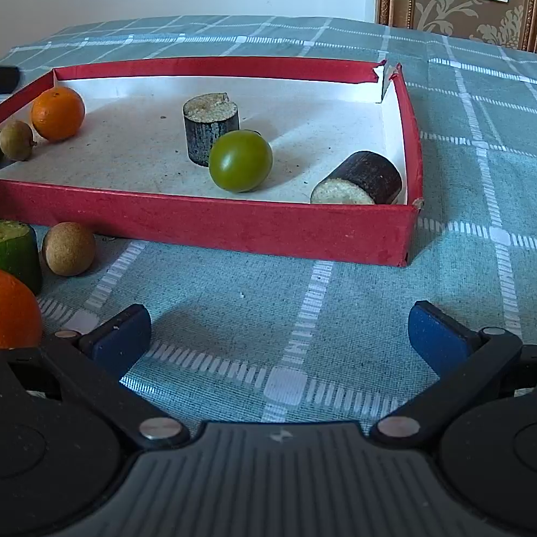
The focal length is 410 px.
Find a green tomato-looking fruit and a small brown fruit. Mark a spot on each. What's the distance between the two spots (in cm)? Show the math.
Green tomato-looking fruit: pixel (240, 157), depth ≈ 20.6 cm
Small brown fruit: pixel (68, 243), depth ≈ 16.6 cm
Offset in the image plane ≈ 8.6 cm
Depth offset = 20.6 - 16.6 = 4.0 cm
Distance = sqrt(offset in the image plane^2 + depth offset^2) = sqrt(8.6^2 + 4.0^2) = 9.5 cm
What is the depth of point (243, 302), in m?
0.17
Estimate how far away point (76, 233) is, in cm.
17.0
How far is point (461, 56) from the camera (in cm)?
46.4
